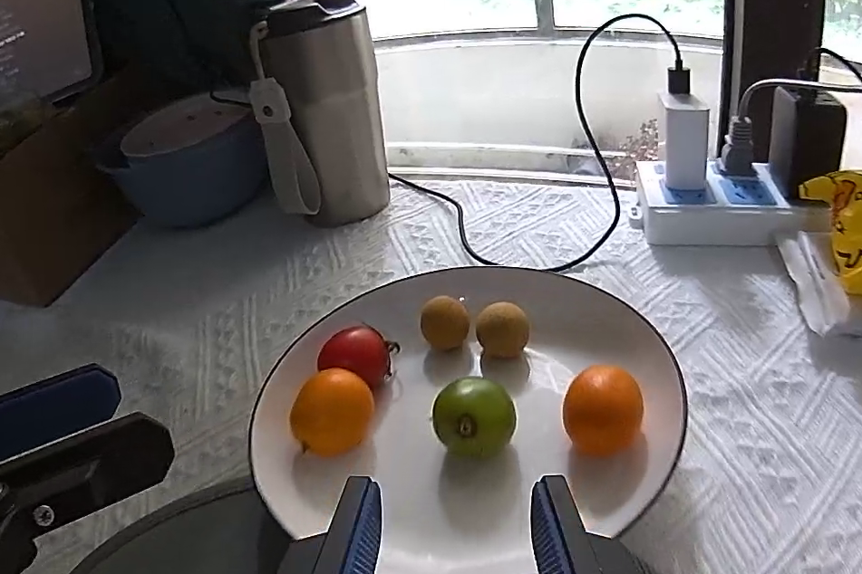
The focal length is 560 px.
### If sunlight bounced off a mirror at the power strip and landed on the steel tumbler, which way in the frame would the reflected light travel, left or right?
left

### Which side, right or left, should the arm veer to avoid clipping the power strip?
left

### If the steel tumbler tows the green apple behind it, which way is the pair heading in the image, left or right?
left

